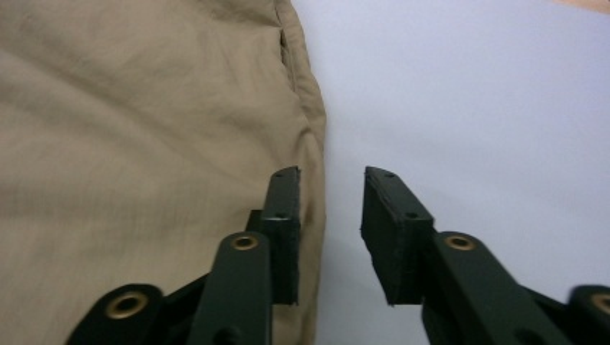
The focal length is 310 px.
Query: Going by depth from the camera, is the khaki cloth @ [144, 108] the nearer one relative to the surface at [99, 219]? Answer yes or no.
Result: No.
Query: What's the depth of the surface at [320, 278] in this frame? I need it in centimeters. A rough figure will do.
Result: The surface at [320, 278] sits about 13 centimeters away.
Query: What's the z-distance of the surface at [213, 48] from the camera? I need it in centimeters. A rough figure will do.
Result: The camera is 21 centimeters from the surface at [213, 48].
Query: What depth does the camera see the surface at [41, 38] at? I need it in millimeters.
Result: I'd say 200 millimeters.
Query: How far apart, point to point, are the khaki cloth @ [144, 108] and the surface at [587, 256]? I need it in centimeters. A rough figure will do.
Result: Looks like 23 centimeters.
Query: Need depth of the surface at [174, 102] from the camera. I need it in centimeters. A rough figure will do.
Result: The surface at [174, 102] sits about 18 centimeters away.
